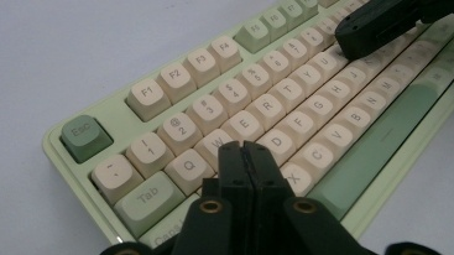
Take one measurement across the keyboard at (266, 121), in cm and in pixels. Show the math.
True size ≈ 23.6 cm
Edges: (47, 133), (450, 111)
Size in the image = sqrt((450 - 47)^2 + (133 - 111)^2) = 404 px
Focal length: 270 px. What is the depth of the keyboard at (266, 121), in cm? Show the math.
Depth = focal length * true size / size in the image = 270 * 23.6 / 404 = 15.8 cm
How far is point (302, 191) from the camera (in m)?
0.125
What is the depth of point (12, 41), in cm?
21.5
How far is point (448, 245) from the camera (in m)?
0.143
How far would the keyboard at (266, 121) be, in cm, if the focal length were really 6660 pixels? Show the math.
Depth = focal length * true size / size in the image = 6660 * 23.6 / 404 = 389.0 cm
